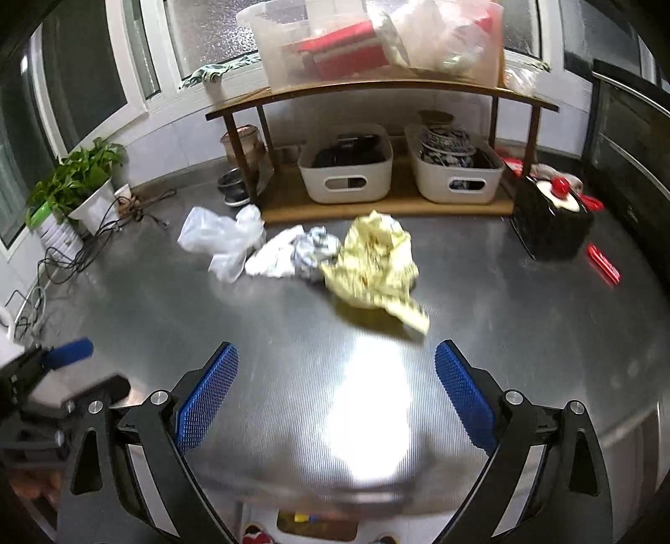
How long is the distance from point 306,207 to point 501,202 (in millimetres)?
315

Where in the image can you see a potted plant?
(77,179)

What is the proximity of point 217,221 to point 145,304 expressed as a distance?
17.9cm

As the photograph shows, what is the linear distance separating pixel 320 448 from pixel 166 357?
0.201m

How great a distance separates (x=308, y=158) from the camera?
0.405m

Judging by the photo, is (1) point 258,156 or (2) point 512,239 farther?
(1) point 258,156

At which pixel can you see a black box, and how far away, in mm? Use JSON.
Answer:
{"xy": [549, 226], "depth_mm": 223}

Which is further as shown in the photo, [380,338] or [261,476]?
[380,338]

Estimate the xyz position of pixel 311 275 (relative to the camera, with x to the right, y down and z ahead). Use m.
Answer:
(-0.024, 0.000, 0.270)

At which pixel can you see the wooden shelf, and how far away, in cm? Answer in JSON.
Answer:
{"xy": [377, 84], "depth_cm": 22.1}

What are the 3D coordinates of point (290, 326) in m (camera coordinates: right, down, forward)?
(-0.044, 0.052, 0.255)

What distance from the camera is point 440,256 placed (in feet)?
0.954

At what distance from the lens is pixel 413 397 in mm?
191

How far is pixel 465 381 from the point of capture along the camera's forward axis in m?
0.079

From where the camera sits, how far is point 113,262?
16.00 inches

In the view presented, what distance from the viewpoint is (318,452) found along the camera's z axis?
170 mm

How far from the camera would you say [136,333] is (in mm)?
271

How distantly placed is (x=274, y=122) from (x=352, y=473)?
1.942ft

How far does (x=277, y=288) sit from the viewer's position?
29.1cm
